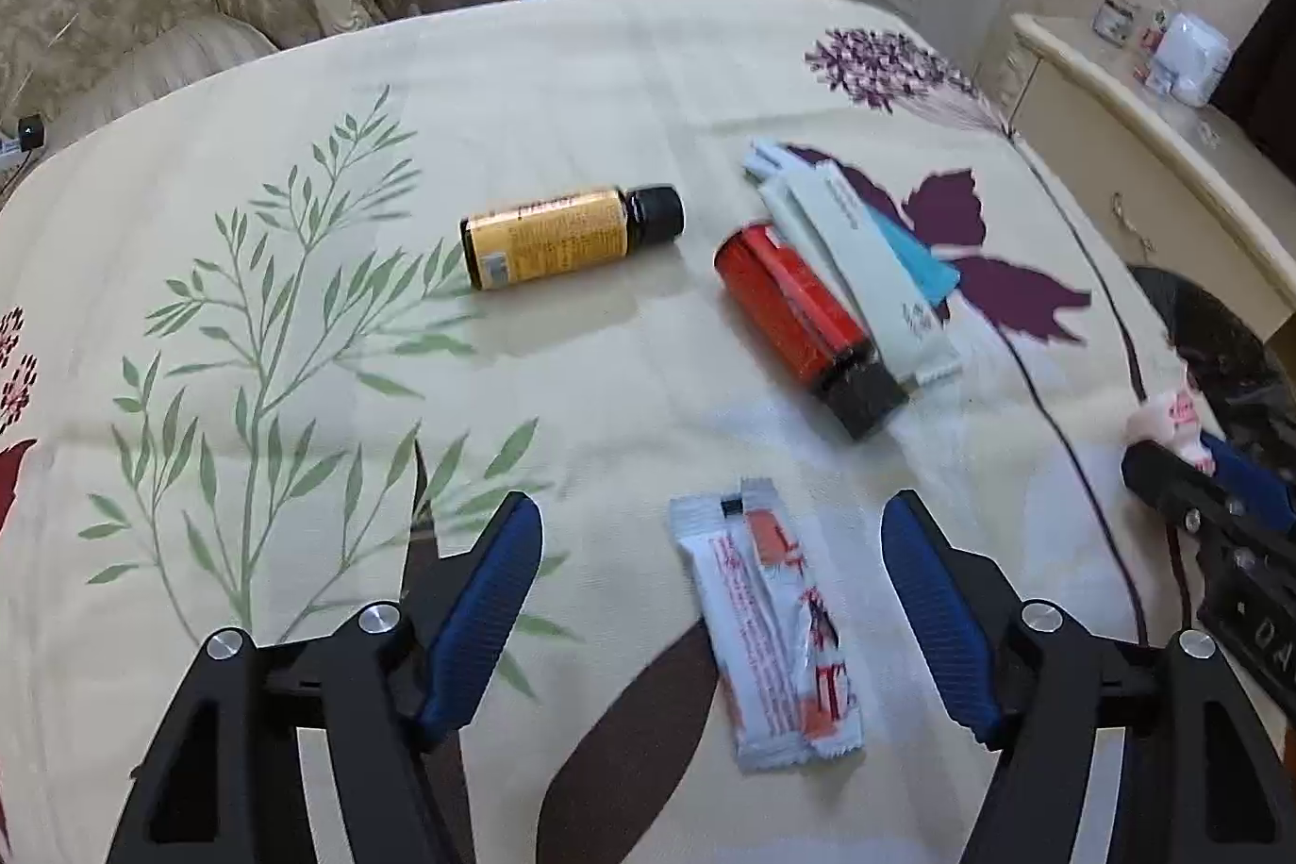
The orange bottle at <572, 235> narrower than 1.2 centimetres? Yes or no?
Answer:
no
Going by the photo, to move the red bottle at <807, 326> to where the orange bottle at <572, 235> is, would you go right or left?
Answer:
left
